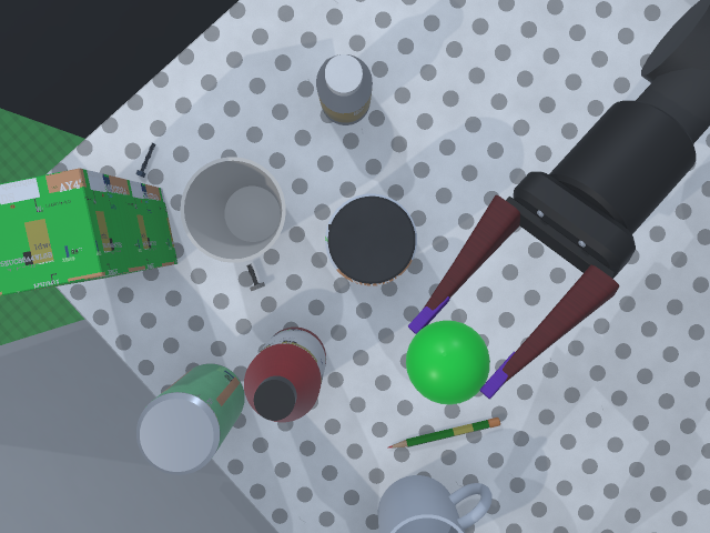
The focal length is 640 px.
### Who's farther from the camera here, the spot at (102, 299) or the box at pixel (80, 230)?
The spot at (102, 299), it's more distant.

### Can you measure the ball at pixel (447, 362) to the spot at (102, 299)? No need to be exact.
Just about 369mm.

### Which is closer: the jar at pixel (371, 240), the ball at pixel (447, 362)?
The ball, it seems.

### In the actual world, the jar at pixel (371, 240) is how far from the box at pixel (80, 230)? No need to be exact.
Roughly 209mm.

